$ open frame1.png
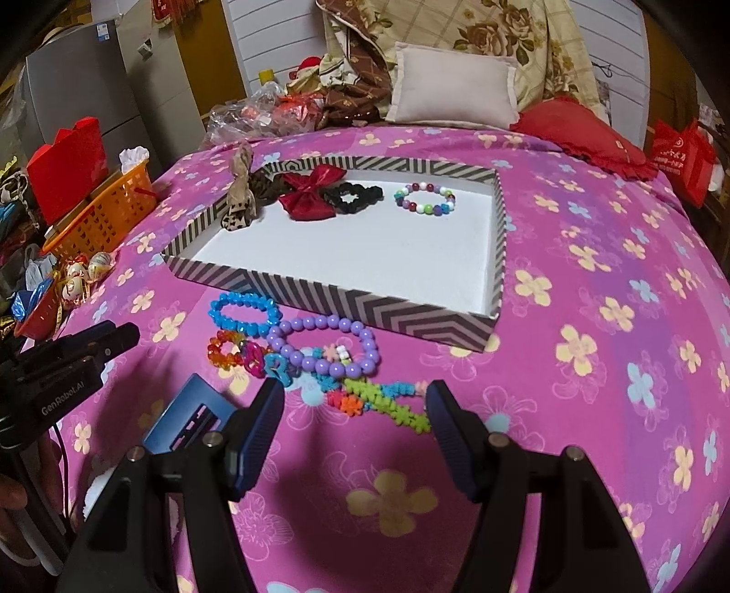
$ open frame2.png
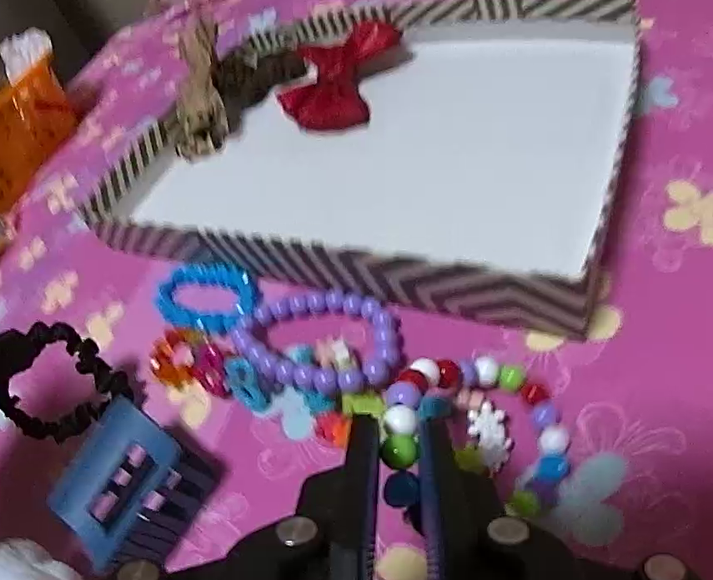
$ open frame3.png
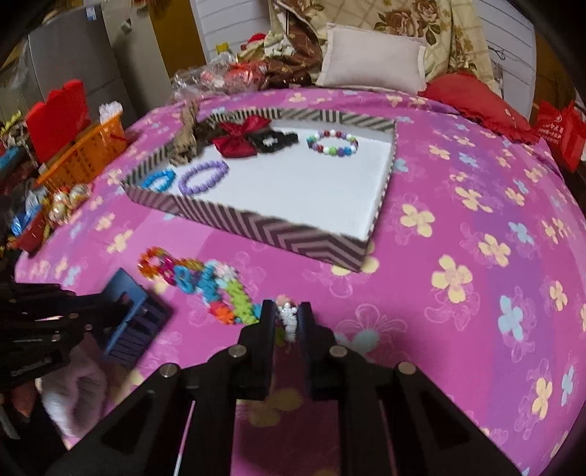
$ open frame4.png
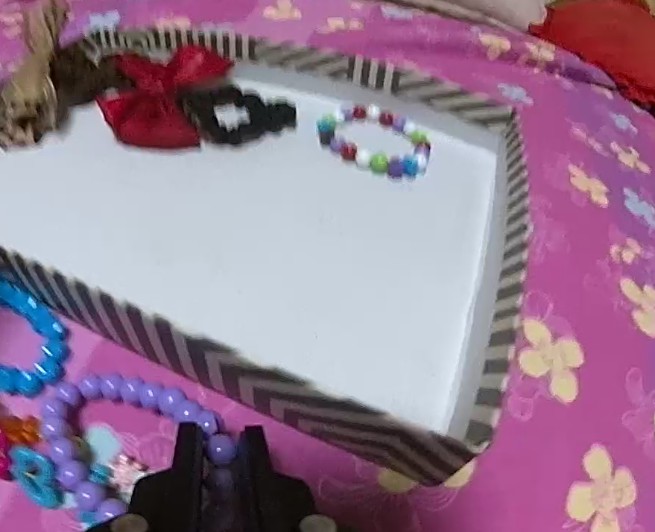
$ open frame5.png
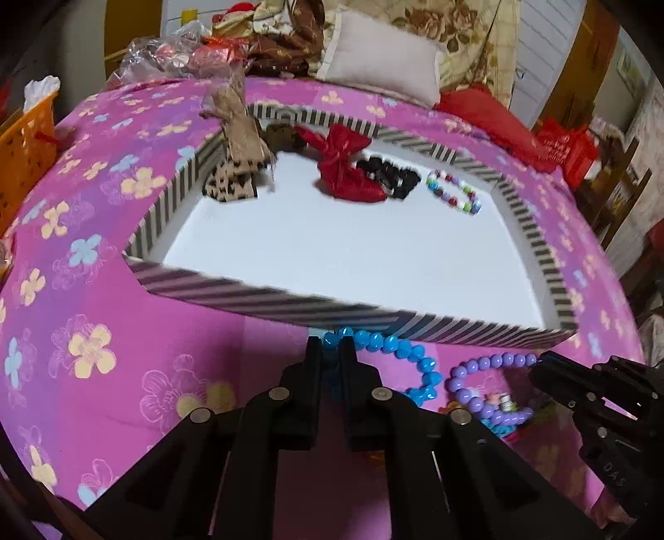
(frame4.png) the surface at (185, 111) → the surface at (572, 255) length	240 mm
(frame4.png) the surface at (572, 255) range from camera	238 mm
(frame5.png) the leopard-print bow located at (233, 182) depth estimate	179 mm
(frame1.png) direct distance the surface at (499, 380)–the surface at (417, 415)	59 mm
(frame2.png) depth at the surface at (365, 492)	85 mm
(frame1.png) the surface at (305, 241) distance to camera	282 mm
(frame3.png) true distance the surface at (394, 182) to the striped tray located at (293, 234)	146 mm
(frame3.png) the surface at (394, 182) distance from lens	218 mm
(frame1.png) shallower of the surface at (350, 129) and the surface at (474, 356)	The surface at (474, 356)
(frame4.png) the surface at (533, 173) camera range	290 mm
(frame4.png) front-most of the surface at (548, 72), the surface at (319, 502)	The surface at (319, 502)
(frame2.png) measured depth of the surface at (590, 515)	135 mm
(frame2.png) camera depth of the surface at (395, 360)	190 mm
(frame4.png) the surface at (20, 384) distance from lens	137 mm
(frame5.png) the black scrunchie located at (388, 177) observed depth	213 mm
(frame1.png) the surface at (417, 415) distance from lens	150 mm
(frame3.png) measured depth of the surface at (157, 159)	304 mm
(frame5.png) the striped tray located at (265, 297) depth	118 mm
